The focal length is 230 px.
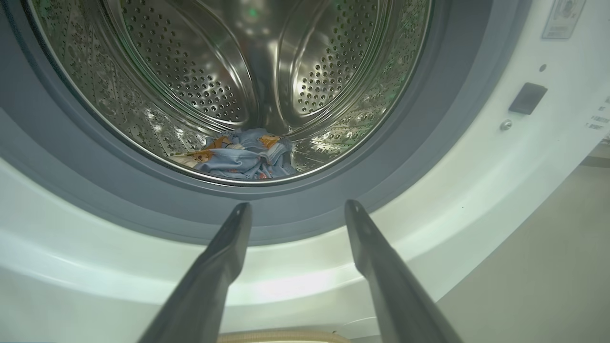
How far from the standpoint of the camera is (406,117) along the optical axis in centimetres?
20.2

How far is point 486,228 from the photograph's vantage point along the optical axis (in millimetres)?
217

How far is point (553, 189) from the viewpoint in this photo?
194mm

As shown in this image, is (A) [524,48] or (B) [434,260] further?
(B) [434,260]

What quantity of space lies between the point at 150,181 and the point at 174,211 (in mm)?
44

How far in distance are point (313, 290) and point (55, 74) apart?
299 millimetres

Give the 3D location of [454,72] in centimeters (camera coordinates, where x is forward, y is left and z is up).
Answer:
(15.8, -10.4, 6.4)

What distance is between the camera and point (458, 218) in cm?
21.1

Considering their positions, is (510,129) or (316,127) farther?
(316,127)

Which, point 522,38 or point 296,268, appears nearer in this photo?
point 522,38

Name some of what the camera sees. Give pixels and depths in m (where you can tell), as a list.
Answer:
- drum (191, 86)
- blue garment (242, 159): 0.321 m
- washing machine (476, 157): 0.183 m

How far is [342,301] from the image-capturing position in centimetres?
25.2

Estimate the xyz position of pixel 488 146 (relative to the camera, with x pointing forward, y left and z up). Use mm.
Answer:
(177, -143, 14)

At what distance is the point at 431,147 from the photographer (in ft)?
0.58

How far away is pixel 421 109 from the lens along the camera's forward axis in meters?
0.19

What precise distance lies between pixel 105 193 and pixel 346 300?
0.816 feet

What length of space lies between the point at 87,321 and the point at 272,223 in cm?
21.3

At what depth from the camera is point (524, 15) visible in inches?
4.87
